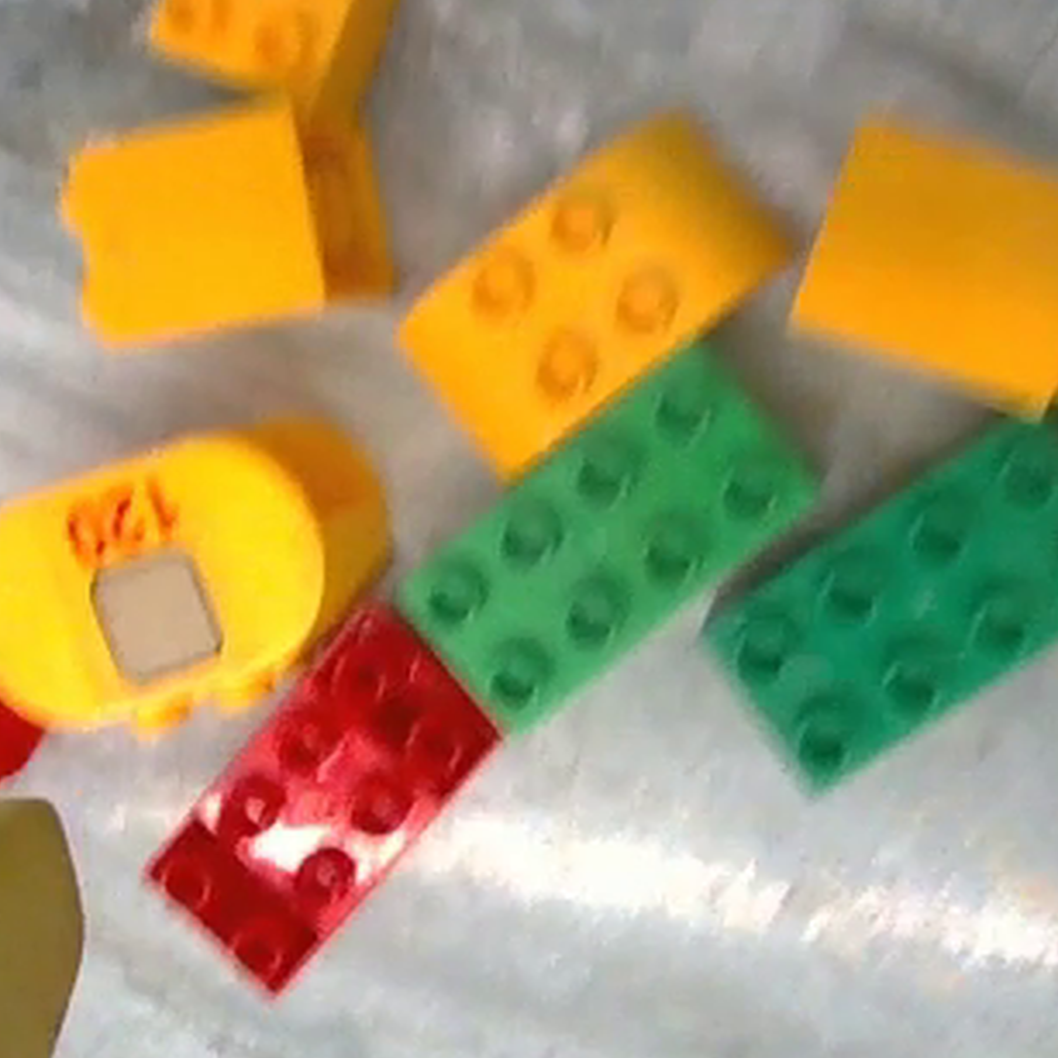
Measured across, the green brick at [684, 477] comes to 3.1 centimeters.
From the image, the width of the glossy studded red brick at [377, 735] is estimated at 3.1 centimeters.
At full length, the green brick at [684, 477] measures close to 6.5 centimeters.
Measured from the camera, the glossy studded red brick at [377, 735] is 21.8 centimeters away.
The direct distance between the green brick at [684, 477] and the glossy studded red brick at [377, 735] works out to 6.6 centimeters.
